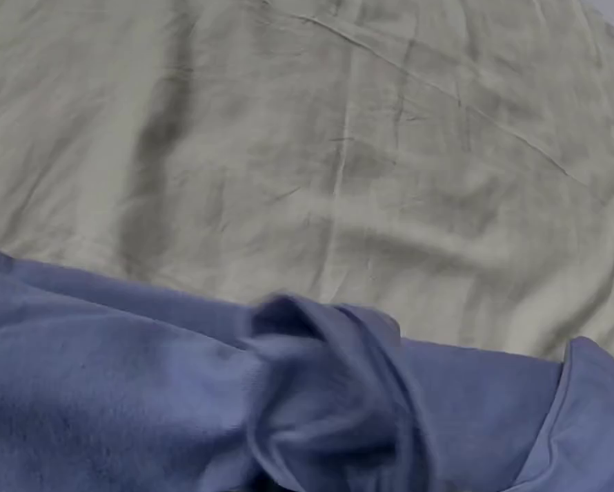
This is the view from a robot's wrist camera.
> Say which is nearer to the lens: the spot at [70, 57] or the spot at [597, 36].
the spot at [70, 57]
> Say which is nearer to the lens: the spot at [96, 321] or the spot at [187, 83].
the spot at [96, 321]
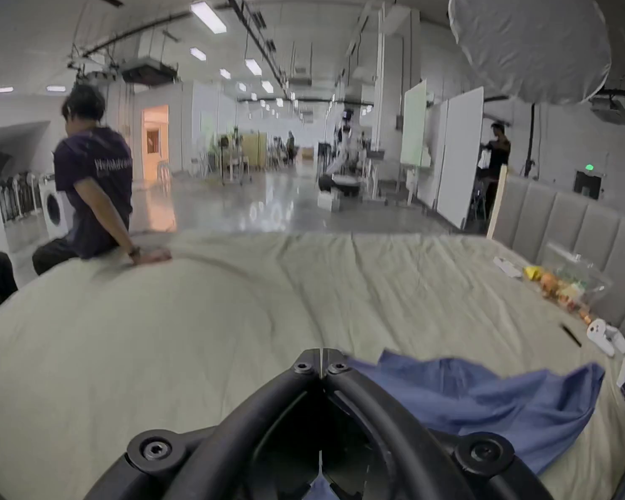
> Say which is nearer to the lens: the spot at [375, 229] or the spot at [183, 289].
the spot at [183, 289]
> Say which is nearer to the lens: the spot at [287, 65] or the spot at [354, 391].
the spot at [354, 391]
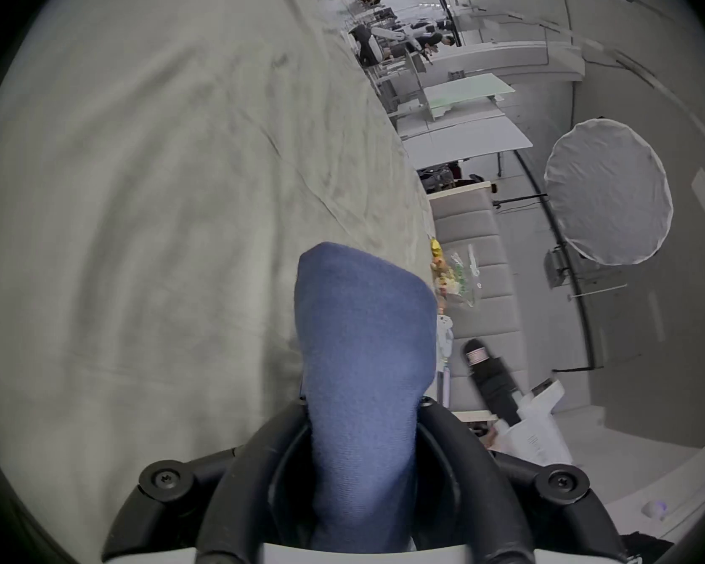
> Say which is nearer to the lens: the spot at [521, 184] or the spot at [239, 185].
the spot at [239, 185]
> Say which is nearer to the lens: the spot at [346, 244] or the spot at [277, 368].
the spot at [277, 368]
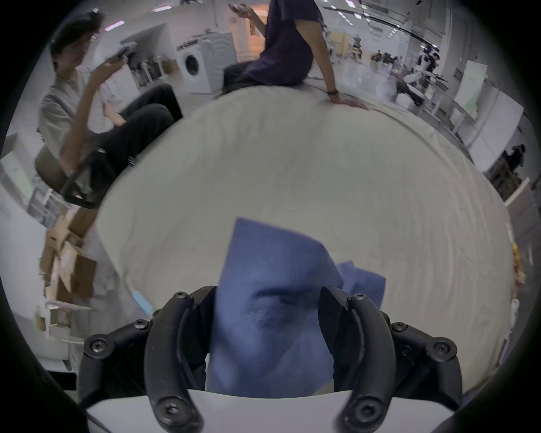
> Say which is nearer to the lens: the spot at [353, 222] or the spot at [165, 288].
the spot at [165, 288]
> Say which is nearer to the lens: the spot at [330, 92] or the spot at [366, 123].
the spot at [366, 123]
